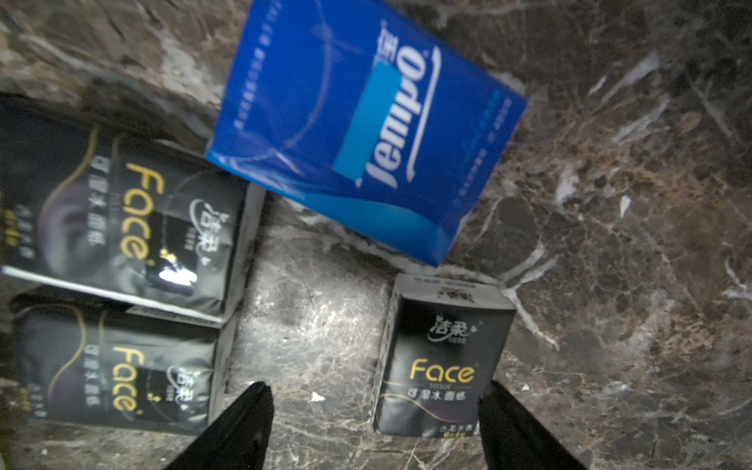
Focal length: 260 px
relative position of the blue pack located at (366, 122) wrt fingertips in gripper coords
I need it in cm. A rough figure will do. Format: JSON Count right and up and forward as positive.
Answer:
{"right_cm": 0, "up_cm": 8, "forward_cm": 1}
